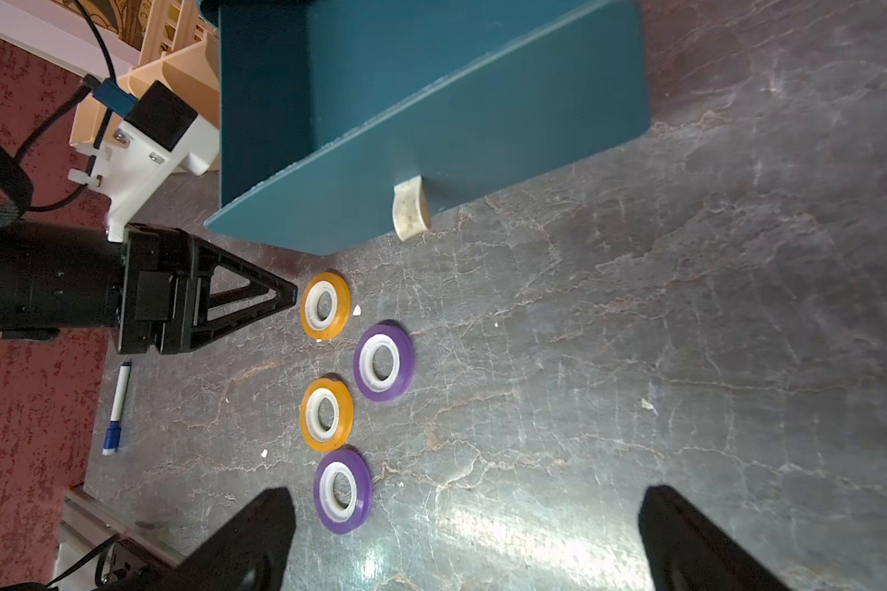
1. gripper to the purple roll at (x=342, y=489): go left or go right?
Left
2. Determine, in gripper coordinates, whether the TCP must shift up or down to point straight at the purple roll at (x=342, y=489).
Down
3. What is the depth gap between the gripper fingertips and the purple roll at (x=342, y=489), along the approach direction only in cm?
13.6 cm
